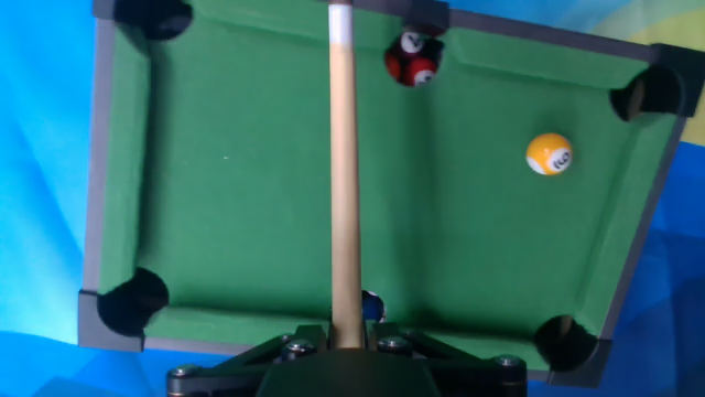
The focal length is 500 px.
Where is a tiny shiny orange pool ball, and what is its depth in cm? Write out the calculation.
Location: (549, 152)
Opposite edges: (549, 133), (549, 174)
Apparent size = 174 - 133 = 41 px
True size ≈ 2.4 cm
Distance = focal length · true size / apparent size = 500 · 2.4 / 41 = 29.3 cm
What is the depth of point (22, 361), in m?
0.384
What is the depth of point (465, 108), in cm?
30.7
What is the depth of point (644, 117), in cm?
31.8
